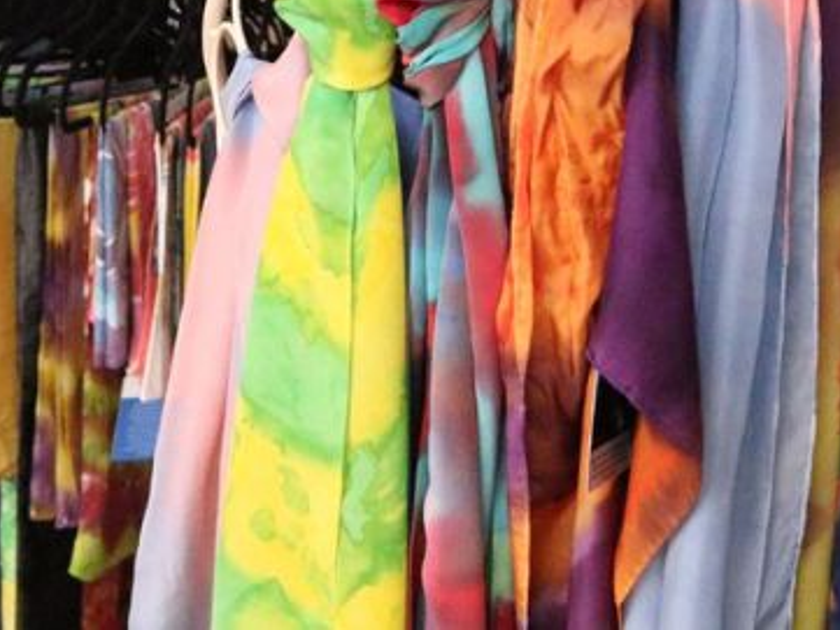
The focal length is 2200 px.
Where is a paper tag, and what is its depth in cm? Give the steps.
Pixel: (610, 433)
Opposite edges: (608, 382), (608, 482)
Size in pixels = 482 - 382 = 100 px
Real size ≈ 9.2 cm
Distance from the camera = focal length · real size / size in pixels = 2200 · 9.2 / 100 = 202.4 cm
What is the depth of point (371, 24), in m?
2.137
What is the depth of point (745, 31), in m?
2.009
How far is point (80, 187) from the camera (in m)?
2.624
